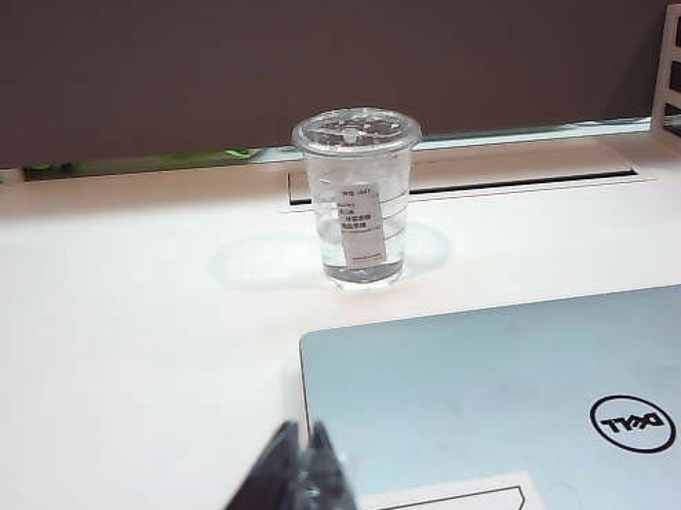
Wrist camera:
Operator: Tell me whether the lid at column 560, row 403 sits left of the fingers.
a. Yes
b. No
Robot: b
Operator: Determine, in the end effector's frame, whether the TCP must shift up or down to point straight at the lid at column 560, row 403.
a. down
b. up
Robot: a
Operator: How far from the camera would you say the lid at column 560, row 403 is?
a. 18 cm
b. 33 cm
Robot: b
